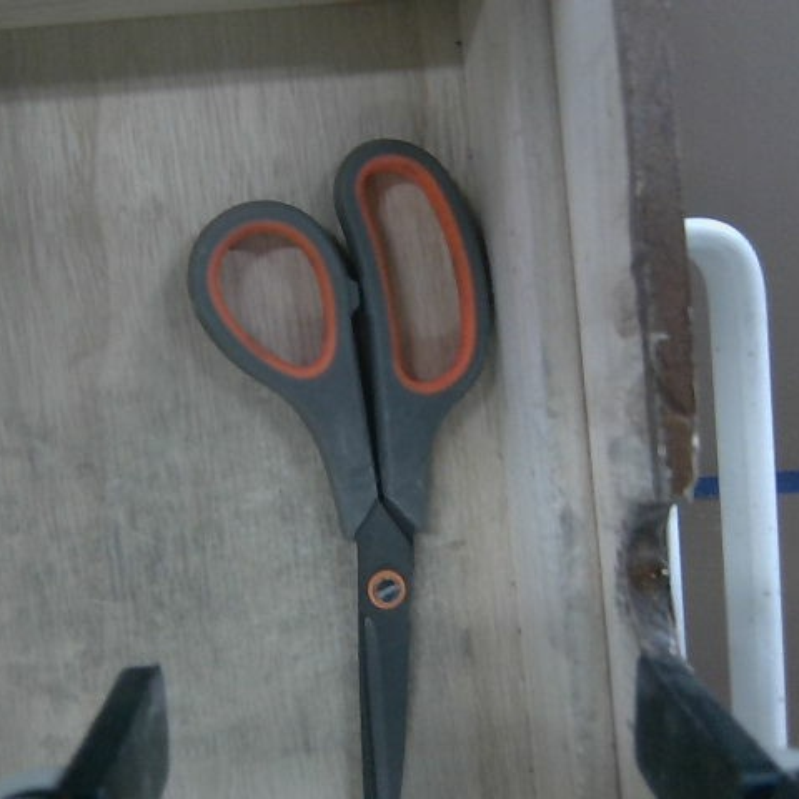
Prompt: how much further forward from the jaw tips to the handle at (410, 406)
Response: Around 52 mm.

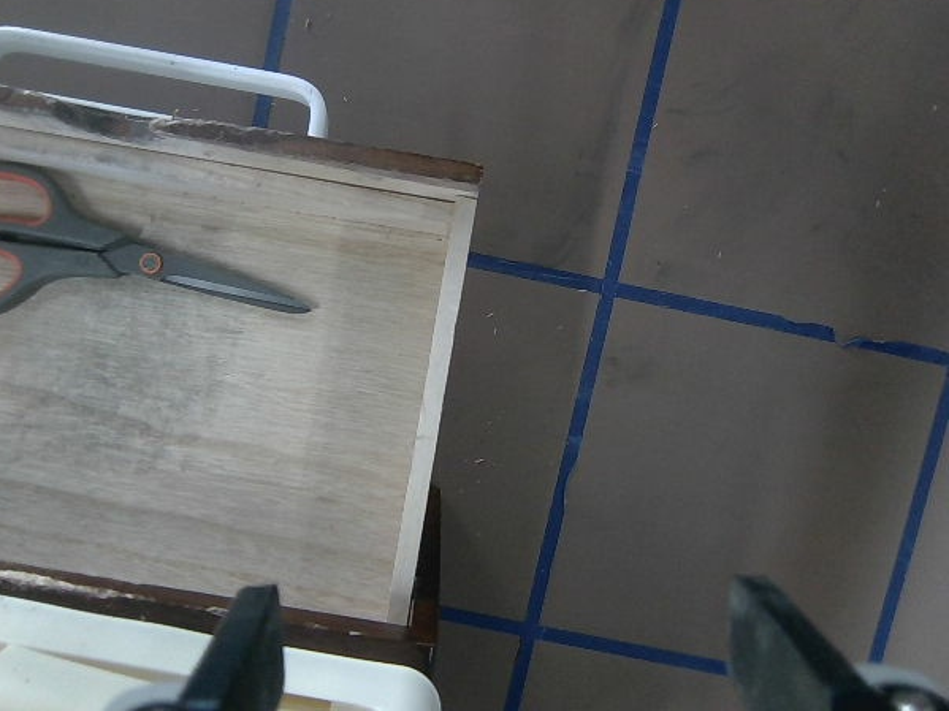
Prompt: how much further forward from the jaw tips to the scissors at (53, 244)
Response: Around 207 mm.

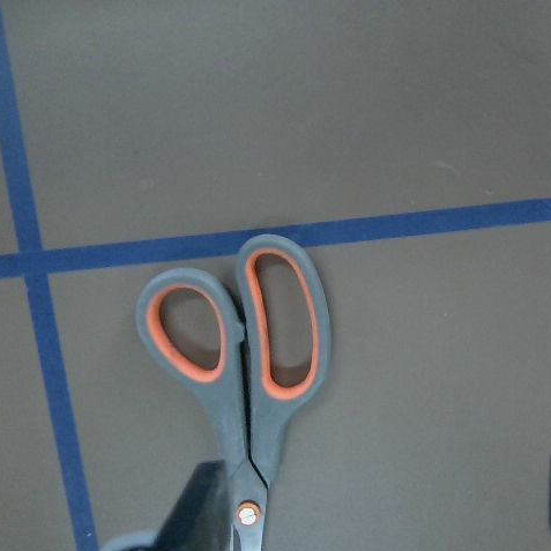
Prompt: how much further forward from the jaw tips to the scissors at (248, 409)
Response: Around 67 mm.

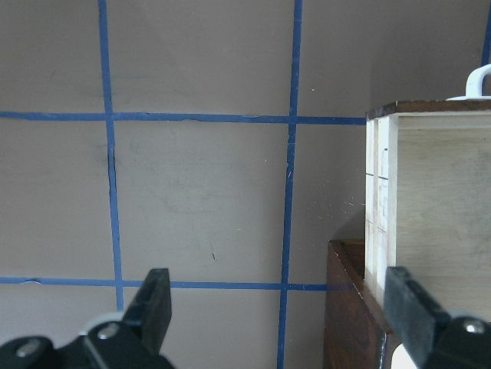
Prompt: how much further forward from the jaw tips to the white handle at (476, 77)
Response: Around 200 mm.

